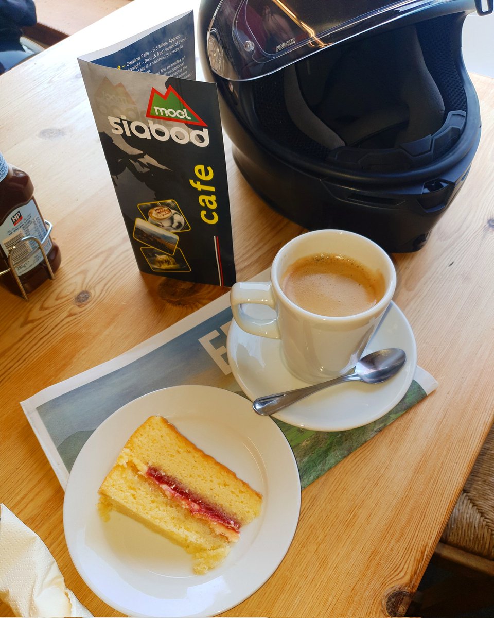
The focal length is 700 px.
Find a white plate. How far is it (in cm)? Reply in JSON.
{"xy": [330, 401], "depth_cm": 52.8}
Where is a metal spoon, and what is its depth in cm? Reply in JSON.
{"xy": [361, 371], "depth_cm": 53.8}
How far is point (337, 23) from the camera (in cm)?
52.9
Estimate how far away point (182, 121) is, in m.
0.490
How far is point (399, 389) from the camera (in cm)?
52.5
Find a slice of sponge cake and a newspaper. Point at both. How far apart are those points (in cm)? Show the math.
Slice of sponge cake: pixel (179, 492), depth ≈ 50.4 cm
Newspaper: pixel (181, 367), depth ≈ 56.2 cm
Difference in the image plane ≈ 8.5 cm
Depth difference = 56.2 − 50.4 = 5.8 cm
Straight-line distance = √(difference in the image plane² + depth difference²) = √(8.5² + 5.8²) = 10.3 cm
